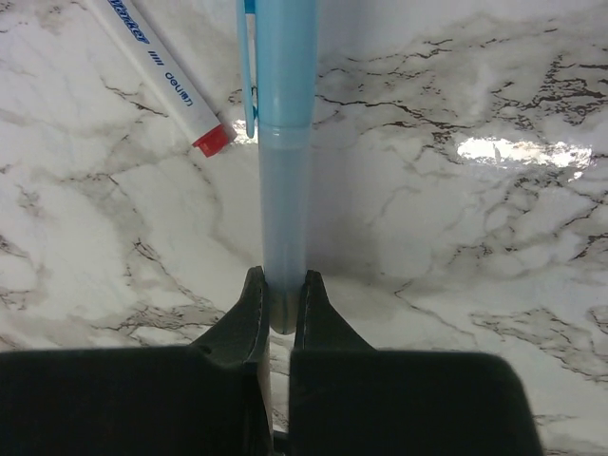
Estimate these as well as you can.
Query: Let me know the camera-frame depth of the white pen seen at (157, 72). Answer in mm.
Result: 125 millimeters
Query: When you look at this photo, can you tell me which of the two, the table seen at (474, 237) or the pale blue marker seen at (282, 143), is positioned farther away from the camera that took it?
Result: the table
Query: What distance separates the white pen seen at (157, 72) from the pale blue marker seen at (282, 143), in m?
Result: 0.062 meters
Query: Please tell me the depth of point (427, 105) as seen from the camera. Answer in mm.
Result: 116 millimeters
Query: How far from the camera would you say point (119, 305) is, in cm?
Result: 20.1 centimeters
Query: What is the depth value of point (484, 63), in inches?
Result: 4.2 inches
